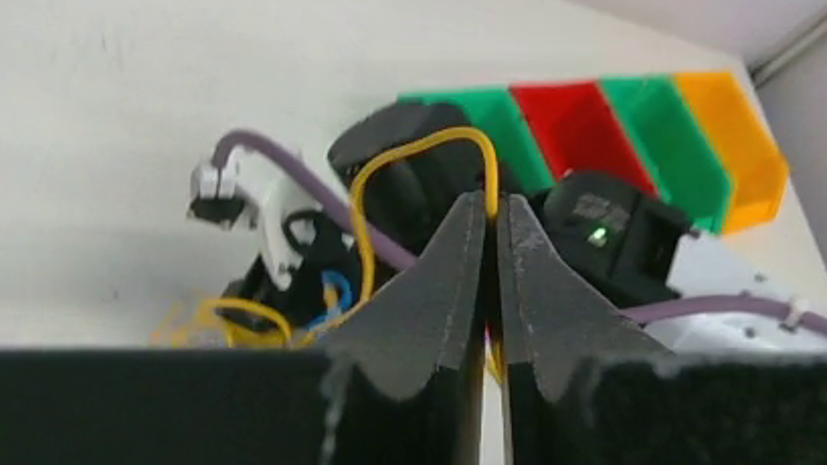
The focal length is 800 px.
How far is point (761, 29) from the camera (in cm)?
111.3
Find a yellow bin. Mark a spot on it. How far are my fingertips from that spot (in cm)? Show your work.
Where the fingertips would meet: pixel (491, 209), depth ~ 14.9 cm
Yellow bin: pixel (745, 146), depth ~ 94.0 cm
Ahead = object depth - fingertip depth = 94.0 - 14.9 = 79.1 cm
Right of the fingertips ~ 29.2 cm
Down from the fingertips ~ 1.7 cm
Straight-line distance = sqrt(ahead**2 + right**2 + down**2) = sqrt(79.1**2 + 29.2**2 + 1.7**2) = 84.3 cm
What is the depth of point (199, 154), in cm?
59.9
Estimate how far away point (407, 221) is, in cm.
37.0
